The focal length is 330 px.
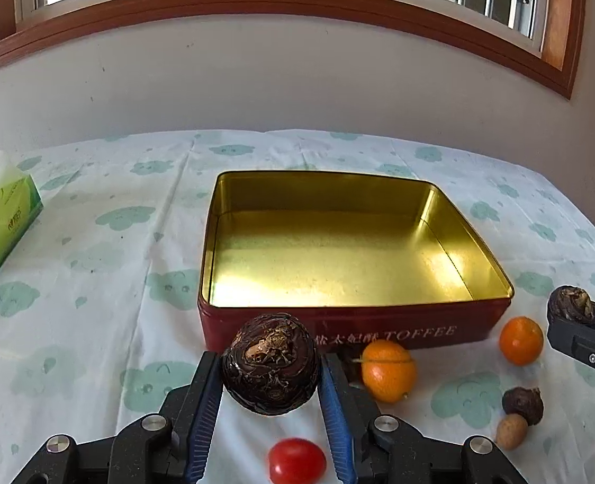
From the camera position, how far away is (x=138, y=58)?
1.769ft

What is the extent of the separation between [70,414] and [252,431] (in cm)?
12.2

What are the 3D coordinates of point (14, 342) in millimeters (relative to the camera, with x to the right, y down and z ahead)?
(-229, 76, 180)

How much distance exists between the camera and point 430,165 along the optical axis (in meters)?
0.515

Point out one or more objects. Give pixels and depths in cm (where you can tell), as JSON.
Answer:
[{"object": "red toffee tin", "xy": [351, 328], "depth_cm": 18.8}, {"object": "red tomato", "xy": [296, 463], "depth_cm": 13.4}, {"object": "dark brown water chestnut", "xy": [269, 368]}]

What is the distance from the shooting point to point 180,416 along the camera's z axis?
2.91 inches

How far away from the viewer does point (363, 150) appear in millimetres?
522

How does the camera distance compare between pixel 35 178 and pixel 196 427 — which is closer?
pixel 196 427

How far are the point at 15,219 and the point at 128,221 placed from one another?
0.143 meters

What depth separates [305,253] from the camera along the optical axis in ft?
0.985

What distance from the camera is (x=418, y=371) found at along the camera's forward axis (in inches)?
8.27

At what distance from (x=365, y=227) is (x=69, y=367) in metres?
0.305

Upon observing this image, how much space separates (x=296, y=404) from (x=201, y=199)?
298 mm

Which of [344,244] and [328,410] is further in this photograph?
[344,244]

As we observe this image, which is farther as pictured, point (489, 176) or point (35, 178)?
point (489, 176)

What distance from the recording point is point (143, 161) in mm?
436

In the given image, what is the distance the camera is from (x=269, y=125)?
26.24 inches

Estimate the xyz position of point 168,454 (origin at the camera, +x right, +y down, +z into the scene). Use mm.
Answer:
(-31, 51, 62)
